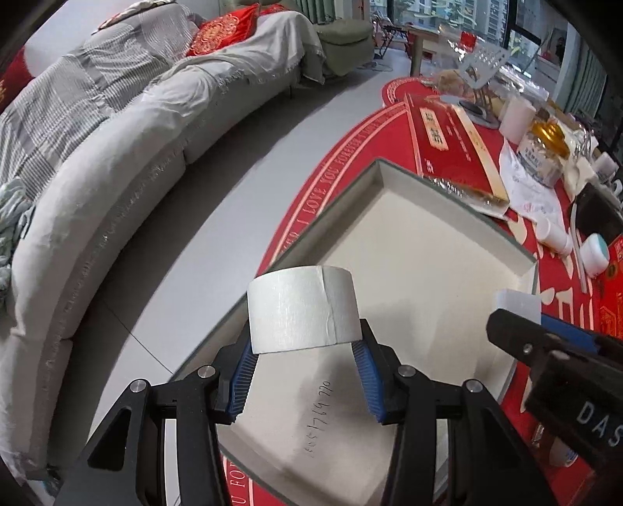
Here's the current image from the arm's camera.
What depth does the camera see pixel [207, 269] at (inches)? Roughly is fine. 28 in.
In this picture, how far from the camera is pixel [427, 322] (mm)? 174 mm.
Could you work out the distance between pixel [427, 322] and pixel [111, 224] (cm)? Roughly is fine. 76 cm.
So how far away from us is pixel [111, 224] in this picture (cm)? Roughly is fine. 51 cm.
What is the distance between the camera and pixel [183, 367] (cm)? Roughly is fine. 15 cm.
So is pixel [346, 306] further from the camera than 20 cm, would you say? No.
